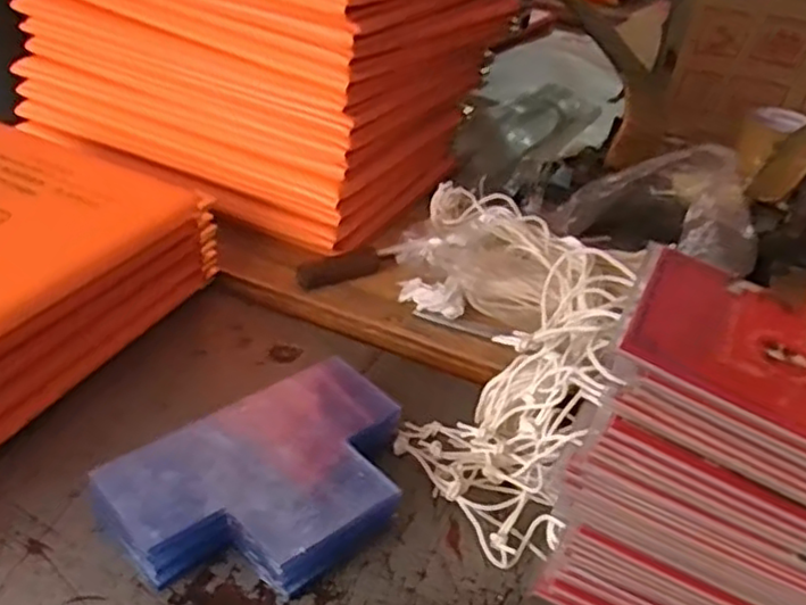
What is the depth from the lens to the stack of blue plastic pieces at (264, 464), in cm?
40.5
